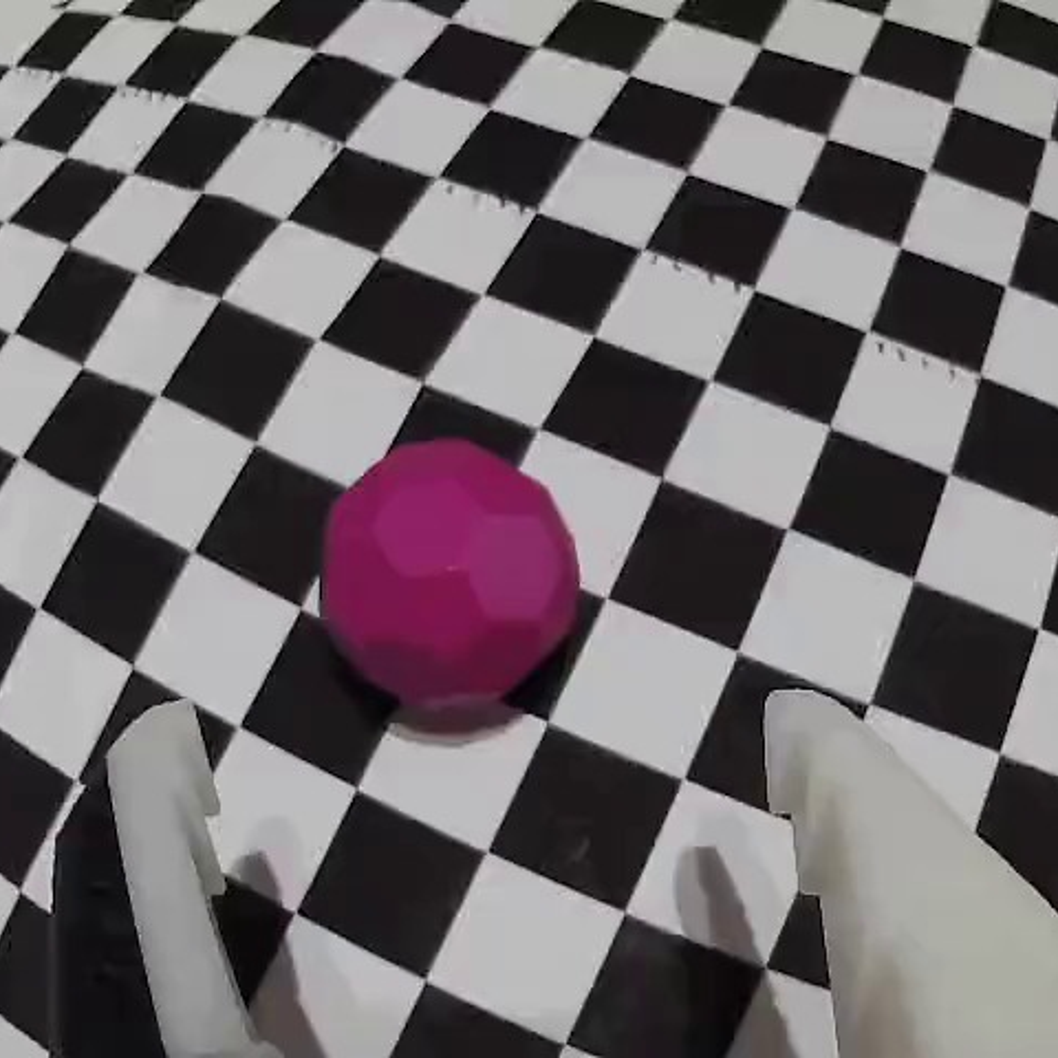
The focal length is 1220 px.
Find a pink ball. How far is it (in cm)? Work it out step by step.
Pixel: (450, 578)
Edge pixels: (353, 661), (540, 486)
Span in the image = √((540 - 353)² + (661 - 486)²) = 256 px
Actual span ≈ 3.2 cm
Distance from the camera = focal length · actual span / span in the image = 1220 · 3.2 / 256 = 15.2 cm
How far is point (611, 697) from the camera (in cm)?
16.5
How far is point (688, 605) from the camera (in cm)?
17.1
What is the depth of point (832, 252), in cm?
20.0
